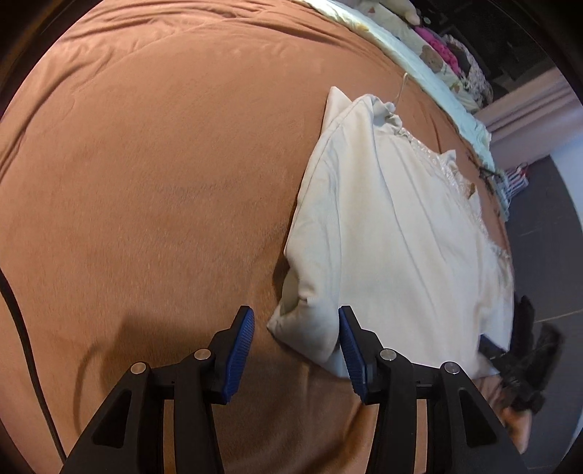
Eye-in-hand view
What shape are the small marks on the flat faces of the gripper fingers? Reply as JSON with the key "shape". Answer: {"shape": "round"}
Not the pixel distance, the real one: how far is the brown bedspread near (145, 182) from point (230, 240) in inches? Answer: 2.4 inches.
Please compare point (459, 145) and point (230, 240) and say which is nearer to the camera. Answer: Point (230, 240).
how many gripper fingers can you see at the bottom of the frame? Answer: There are two gripper fingers.
Which object lies further away from the lens, point (259, 152) or the brown bedspread near (145, 182)? Answer: Point (259, 152).
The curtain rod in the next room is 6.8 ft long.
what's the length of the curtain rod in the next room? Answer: The curtain rod in the next room is 6.8 ft long.
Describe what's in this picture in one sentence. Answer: Two dark gripper fingers are at a bunched-up corner of a pale, wrinkled cloth lying on a brown fabric surface, with more fabric items in the background.
Tell me how far into the scene point (418, 344) sits, measured from the camera. Use inches. Answer: 6.4 inches.
